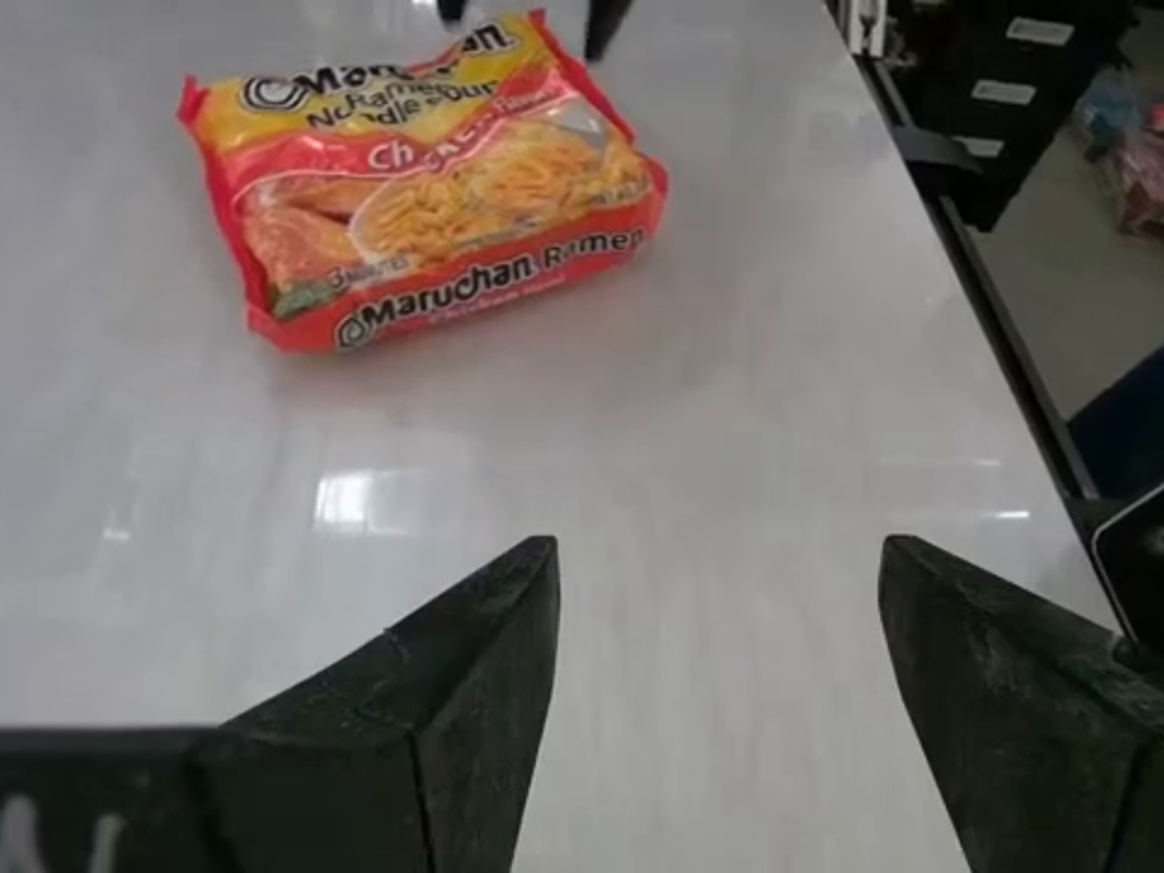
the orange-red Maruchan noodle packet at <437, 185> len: 0.126 meters
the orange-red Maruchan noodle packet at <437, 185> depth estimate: 0.233 meters
